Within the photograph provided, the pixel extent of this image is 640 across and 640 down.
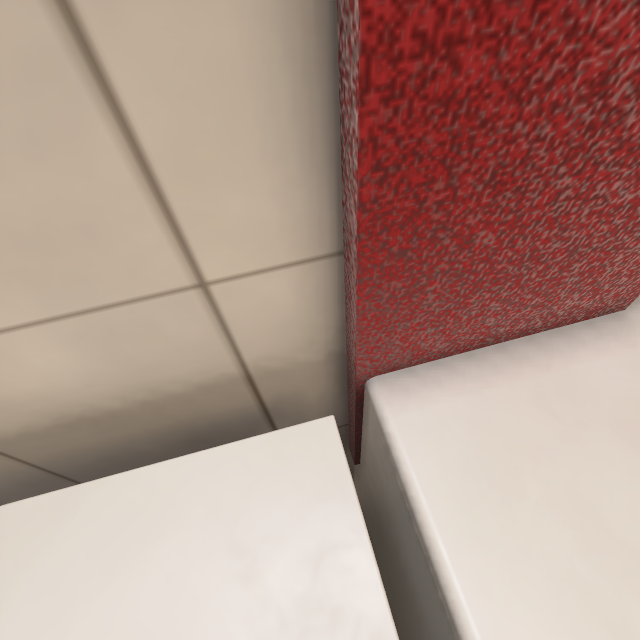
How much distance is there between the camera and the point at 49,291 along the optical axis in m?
0.213

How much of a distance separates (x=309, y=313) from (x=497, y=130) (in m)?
0.177

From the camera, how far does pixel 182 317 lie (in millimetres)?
258

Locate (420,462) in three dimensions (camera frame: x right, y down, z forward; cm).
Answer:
(8.4, 11.9, 29.2)

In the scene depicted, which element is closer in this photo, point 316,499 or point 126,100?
point 126,100

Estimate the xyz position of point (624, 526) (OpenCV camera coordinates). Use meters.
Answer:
(0.223, 0.151, 0.255)

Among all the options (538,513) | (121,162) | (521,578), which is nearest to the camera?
(121,162)

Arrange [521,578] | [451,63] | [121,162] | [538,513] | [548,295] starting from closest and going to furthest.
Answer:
[451,63] → [121,162] → [521,578] → [538,513] → [548,295]

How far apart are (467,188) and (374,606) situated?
0.269 m

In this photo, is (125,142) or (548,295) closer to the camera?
(125,142)

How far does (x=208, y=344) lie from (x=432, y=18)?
0.248 metres

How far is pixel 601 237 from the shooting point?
10.22 inches

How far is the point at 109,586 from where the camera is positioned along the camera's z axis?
24.8 cm

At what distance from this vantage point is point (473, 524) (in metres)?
0.262

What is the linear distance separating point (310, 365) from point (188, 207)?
20.6 cm

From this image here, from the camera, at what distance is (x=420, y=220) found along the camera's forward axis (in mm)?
203

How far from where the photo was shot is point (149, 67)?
14.3 cm

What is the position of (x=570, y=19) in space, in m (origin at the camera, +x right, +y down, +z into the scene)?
(0.101, -0.121, 0.141)

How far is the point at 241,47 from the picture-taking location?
0.145 meters

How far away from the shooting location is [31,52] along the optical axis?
13.1 cm

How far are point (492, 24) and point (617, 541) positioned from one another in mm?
330

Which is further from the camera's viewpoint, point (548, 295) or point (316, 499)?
point (548, 295)

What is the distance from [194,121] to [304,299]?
145mm
